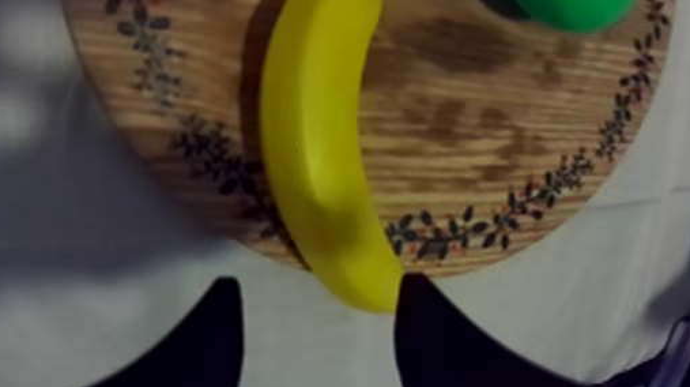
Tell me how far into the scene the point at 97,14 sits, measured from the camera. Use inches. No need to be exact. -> approx. 7 in
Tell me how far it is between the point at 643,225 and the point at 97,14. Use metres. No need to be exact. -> approx. 0.35 m
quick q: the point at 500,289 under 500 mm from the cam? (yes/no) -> yes
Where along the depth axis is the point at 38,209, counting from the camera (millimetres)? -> approx. 192 mm
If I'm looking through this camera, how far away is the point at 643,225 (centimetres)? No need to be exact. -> approx. 33 cm
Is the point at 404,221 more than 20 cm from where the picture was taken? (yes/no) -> yes
